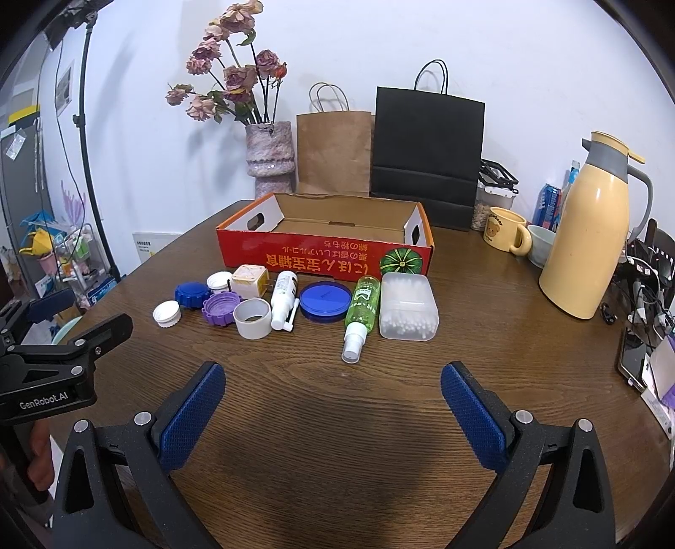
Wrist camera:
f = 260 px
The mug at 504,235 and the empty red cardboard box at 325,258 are 40.6 cm apart.
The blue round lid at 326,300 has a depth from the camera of 31.9 cm.
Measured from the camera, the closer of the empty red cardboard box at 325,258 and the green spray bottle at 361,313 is the green spray bottle.
